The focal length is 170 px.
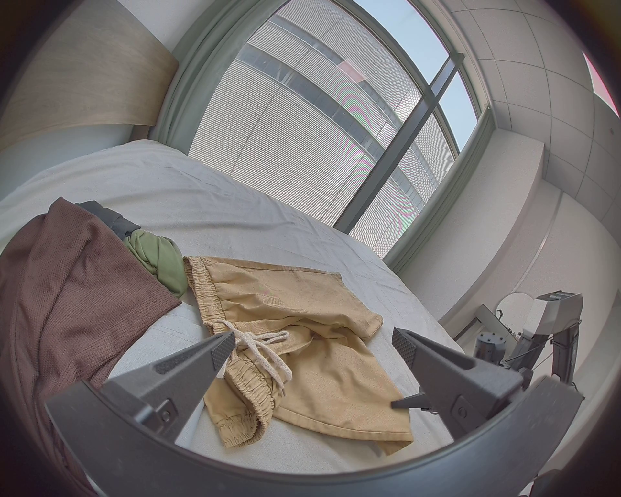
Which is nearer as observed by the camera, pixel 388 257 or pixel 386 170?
pixel 386 170

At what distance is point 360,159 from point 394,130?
18.62 inches

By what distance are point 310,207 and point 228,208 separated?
3.010 feet

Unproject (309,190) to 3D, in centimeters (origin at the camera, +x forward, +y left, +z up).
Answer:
(129.7, 0.4, 45.9)

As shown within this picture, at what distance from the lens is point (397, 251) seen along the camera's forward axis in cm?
175.8

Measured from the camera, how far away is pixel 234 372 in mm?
135

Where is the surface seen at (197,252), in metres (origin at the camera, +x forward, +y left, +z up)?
(0.299, 0.227, -0.008)

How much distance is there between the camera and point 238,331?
0.542 feet

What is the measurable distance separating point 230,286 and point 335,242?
82.8 cm

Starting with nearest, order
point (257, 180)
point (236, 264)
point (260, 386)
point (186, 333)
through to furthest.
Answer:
point (260, 386) < point (186, 333) < point (236, 264) < point (257, 180)

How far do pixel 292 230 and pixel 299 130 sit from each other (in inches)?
31.07

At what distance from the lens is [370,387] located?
21.9 cm

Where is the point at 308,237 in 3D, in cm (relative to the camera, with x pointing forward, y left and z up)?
(77.9, 0.7, 4.8)

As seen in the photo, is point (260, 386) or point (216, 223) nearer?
point (260, 386)

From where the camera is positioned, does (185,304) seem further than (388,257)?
No

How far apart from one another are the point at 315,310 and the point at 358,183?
55.75 inches

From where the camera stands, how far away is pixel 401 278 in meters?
1.990

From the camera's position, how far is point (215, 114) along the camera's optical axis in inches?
30.27

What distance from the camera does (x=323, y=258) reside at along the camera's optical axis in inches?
26.54

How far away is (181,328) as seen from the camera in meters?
0.160

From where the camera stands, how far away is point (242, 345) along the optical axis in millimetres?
160

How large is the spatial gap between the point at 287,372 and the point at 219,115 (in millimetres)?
1259

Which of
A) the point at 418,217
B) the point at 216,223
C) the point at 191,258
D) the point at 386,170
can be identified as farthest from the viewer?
the point at 418,217
